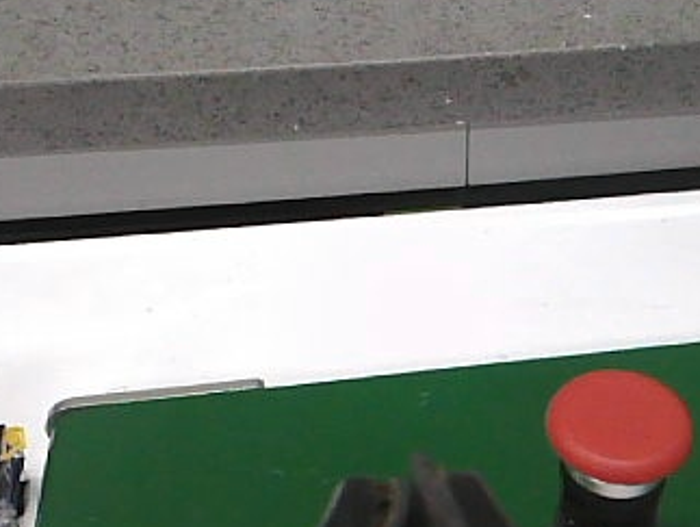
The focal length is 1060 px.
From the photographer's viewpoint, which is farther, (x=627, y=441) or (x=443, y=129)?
(x=443, y=129)

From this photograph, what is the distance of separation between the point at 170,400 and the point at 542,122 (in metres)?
0.264

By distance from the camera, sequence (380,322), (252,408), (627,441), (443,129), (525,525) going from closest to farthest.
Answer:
(627,441)
(525,525)
(252,408)
(380,322)
(443,129)

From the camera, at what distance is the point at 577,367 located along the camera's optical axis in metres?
0.394

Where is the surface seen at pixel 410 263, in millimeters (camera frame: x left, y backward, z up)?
(-32, -552, 0)

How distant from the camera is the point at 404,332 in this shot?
1.681 feet

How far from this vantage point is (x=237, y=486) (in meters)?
0.363

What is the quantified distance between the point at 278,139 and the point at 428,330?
0.421 feet

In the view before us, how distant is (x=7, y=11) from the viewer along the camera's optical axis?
575mm

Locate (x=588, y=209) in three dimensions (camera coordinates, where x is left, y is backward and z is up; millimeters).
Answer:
(-130, -577, 30)

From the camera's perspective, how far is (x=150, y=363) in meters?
0.507

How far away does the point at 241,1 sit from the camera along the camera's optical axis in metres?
0.573

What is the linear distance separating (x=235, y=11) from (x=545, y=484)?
320 mm

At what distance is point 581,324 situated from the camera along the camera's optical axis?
1.671ft

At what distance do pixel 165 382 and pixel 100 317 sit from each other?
6.0 cm

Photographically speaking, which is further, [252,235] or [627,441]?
[252,235]

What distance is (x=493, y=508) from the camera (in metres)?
0.107

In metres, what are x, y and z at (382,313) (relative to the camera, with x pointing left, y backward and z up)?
(-0.016, -0.524, -0.025)

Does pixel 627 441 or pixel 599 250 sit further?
pixel 599 250

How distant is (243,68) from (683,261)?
0.242 m

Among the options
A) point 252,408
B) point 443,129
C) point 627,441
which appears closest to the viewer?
point 627,441

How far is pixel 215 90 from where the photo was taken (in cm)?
52.6
